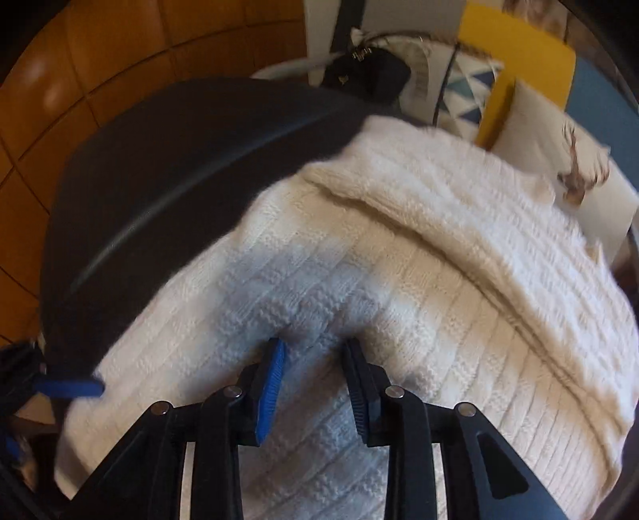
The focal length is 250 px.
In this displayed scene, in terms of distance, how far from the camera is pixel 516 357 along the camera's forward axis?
10.8 centimetres

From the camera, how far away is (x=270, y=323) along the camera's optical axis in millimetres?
125

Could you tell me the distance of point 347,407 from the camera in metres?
0.104

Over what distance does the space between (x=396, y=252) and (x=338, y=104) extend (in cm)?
27.7

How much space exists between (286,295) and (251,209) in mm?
64

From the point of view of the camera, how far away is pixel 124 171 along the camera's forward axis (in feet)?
0.770

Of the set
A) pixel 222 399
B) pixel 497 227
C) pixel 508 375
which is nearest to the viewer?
pixel 222 399

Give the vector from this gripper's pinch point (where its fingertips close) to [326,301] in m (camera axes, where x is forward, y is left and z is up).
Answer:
(0.001, -0.005, 0.025)

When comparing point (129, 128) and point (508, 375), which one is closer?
point (508, 375)

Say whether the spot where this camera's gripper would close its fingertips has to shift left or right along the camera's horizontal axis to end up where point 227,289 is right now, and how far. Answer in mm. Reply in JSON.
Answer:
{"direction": "left", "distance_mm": 50}

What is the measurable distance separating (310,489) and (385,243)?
0.143 metres

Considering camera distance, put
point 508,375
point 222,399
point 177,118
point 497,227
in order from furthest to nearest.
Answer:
point 177,118 → point 497,227 → point 508,375 → point 222,399

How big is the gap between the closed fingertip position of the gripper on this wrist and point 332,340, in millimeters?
14

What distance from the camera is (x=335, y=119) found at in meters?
0.260

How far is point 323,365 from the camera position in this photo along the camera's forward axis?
0.114 metres

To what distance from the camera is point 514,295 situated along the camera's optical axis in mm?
108

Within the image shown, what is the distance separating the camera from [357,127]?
244 millimetres

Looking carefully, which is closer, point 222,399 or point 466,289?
point 222,399

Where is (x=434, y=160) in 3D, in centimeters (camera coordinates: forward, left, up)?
(15.9, -9.4, 9.2)

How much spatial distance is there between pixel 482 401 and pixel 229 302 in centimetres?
15.2

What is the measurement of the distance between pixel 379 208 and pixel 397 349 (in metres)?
0.081

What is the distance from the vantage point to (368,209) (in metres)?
0.160

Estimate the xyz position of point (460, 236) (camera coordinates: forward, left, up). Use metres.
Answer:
(0.120, -0.083, 0.024)

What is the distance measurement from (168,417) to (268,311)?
0.077m

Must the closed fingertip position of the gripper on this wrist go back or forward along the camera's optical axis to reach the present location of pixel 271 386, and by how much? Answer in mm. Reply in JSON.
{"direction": "back", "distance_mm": 42}

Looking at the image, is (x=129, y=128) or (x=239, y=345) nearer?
(x=239, y=345)

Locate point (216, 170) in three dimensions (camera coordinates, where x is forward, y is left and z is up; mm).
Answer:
(209, 94, 106)
